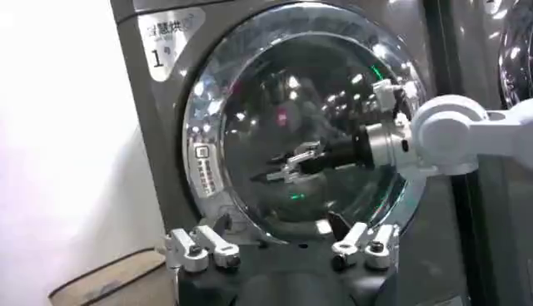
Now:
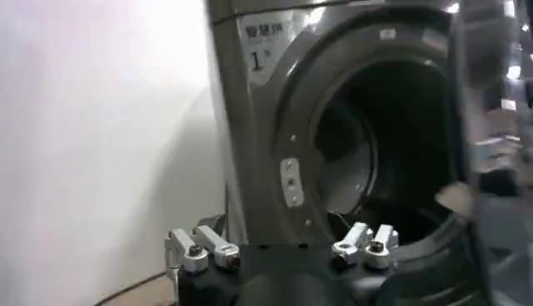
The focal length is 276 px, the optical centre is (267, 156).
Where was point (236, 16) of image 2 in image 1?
[136, 15]
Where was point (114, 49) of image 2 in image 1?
[63, 40]
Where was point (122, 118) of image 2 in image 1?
[76, 110]
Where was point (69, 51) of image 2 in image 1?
[13, 42]
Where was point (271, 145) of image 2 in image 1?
[174, 136]
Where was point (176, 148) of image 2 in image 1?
[134, 138]
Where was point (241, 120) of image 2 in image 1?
[147, 114]
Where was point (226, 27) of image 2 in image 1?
[128, 25]
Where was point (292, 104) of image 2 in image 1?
[193, 98]
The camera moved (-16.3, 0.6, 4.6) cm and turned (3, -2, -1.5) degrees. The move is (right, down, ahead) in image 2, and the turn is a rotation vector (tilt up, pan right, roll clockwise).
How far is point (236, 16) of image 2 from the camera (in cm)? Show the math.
Same point in image 1: (136, 15)
Lens distortion: small
Without the rotation = (136, 15) rotated by (-3, 2, 1.5) degrees = (154, 32)
Shift in x = 154 − 236 = -82 px
Pixels from centre = 154 − 267 = -113 px
Depth = (focal length × move right − pixels from centre × move ahead) ÷ shift = (276 × (-16.3) − (-113) × 4.6) ÷ (-82) = (-4498.8 − (-519.8)) ÷ (-82) = -3979 ÷ (-82) = 48.5 cm
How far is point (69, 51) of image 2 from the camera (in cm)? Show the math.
Same point in image 1: (13, 42)
Lens distortion: small
Without the rotation = (13, 42) rotated by (-3, 2, 1.5) degrees = (38, 56)
Shift in x = 38 − 69 = -31 px
Pixels from centre = 38 − 267 = -229 px
Depth = (focal length × move right − pixels from centre × move ahead) ÷ shift = (276 × (-16.3) − (-229) × 4.6) ÷ (-31) = (-4498.8 − (-1053.4)) ÷ (-31) = -3445.4 ÷ (-31) = 111.1 cm
